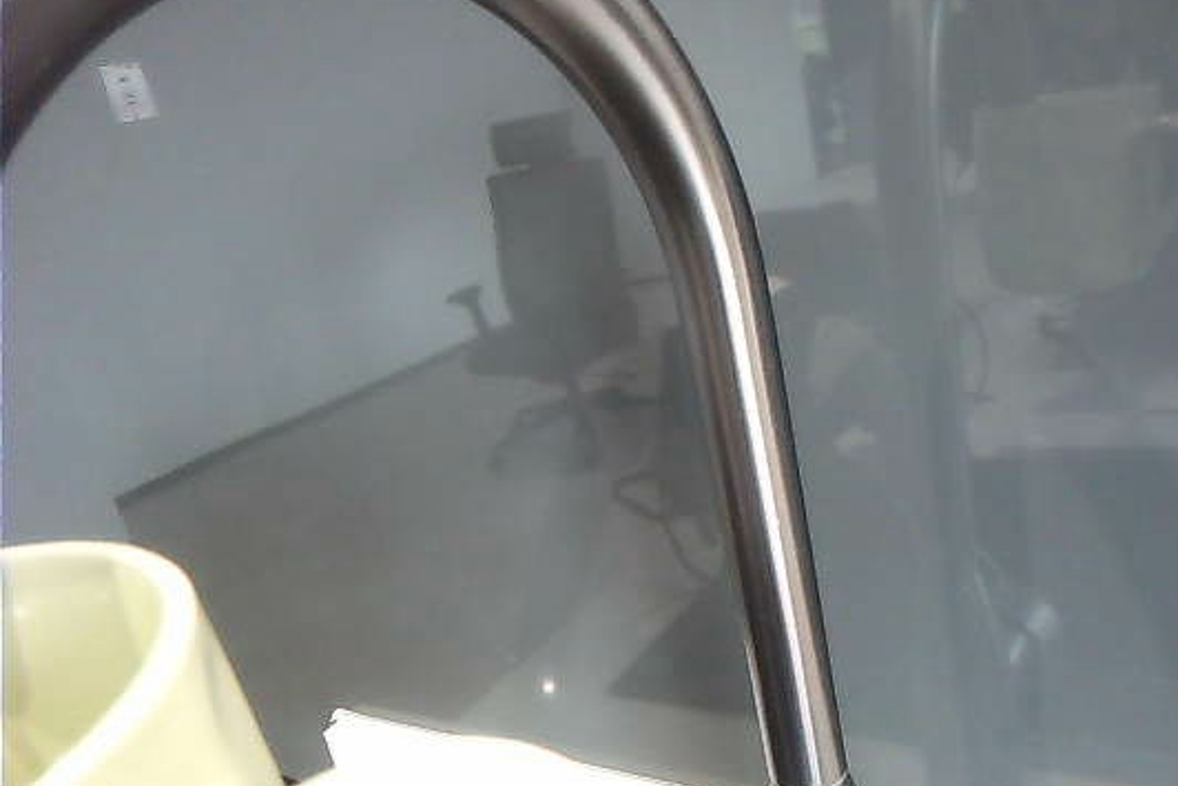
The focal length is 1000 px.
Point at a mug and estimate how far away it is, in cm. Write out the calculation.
Position in the image: (1090, 171)
Endpoints: (1086, 88), (1108, 289)
Span in the image = √((1108 - 1086)² + (289 - 88)²) = 202 px
True span ≈ 5.3 cm
Distance from the camera = focal length × true span / span in the image = 1000 × 5.3 / 202 = 26.2 cm
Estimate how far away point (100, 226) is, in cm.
48.5
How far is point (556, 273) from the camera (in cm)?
36.4
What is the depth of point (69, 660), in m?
0.110
